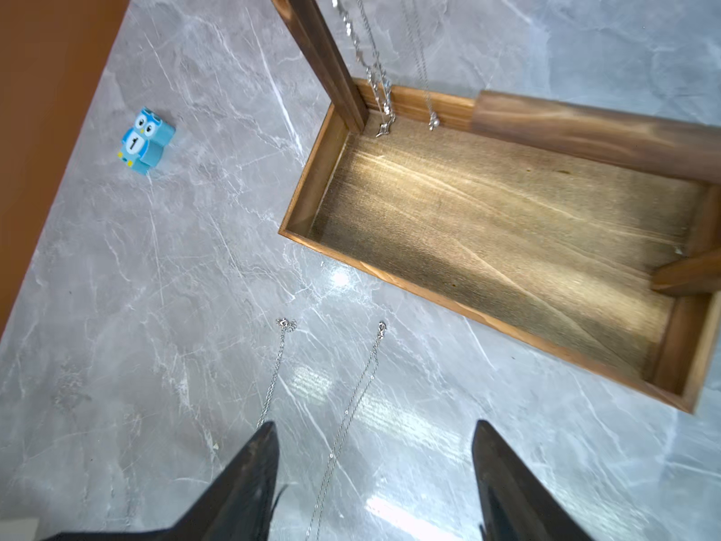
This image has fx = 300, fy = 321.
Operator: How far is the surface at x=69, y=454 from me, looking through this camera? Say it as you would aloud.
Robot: thirty-seven centimetres
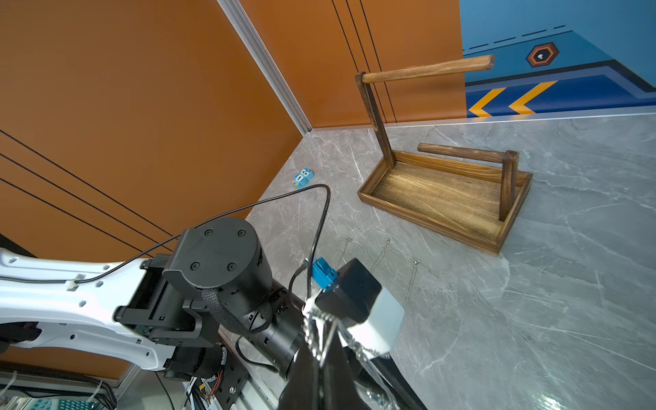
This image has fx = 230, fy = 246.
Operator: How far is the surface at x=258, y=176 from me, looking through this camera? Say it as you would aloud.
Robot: ninety centimetres
